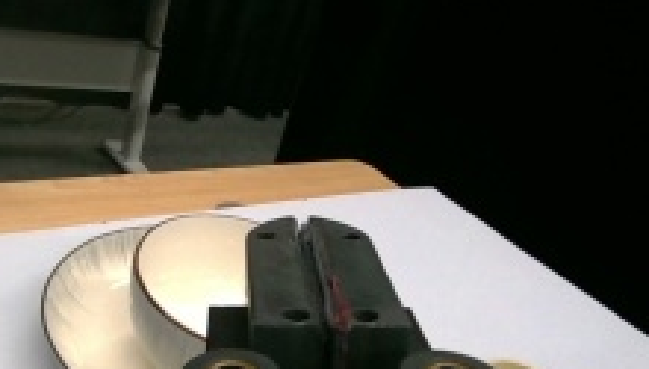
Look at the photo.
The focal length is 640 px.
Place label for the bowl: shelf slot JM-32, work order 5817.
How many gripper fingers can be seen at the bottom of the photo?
Two gripper fingers can be seen.

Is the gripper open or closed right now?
The gripper is closed, with its fingers pressed together or nearly so.

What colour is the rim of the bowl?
The bowl's rim is dark brown.

Which is closer to the camera if you compare the spot at (22, 60) and the bowl near (184, 276)?
bowl near (184, 276)

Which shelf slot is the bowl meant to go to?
The bowl should go to shelf slot JM-32.

